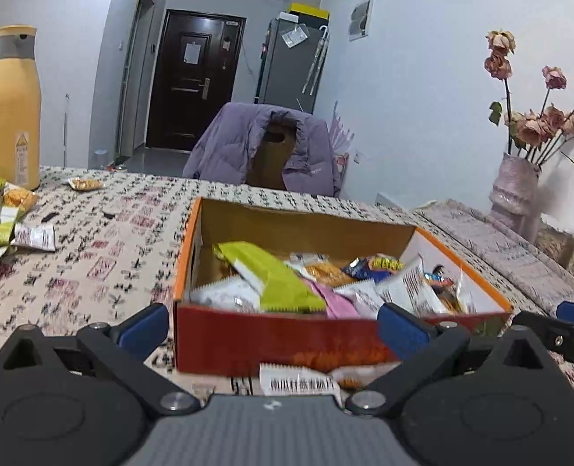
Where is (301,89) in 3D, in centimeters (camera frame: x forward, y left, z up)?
(297.3, -15.2, 139.6)

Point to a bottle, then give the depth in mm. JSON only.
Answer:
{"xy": [8, 109], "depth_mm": 369}

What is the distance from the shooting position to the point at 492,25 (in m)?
0.882

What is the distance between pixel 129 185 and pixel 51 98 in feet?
7.926

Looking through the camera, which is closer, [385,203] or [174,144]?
[385,203]

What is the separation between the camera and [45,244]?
324 mm

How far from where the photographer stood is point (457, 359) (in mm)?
81

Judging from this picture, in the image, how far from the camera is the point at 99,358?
69 millimetres

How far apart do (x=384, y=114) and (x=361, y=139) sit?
0.308 m

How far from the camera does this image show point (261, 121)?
4.013ft

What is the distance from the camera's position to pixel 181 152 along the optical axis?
14.668 feet

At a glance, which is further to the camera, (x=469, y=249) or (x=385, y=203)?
(x=385, y=203)

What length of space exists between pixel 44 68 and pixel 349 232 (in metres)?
2.917

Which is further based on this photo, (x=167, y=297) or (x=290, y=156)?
(x=290, y=156)

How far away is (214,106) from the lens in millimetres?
4434

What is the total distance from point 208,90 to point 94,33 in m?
2.456

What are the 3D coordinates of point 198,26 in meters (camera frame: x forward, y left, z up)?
(3.886, 1.235, 2.940)

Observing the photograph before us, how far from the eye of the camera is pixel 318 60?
2.874 m
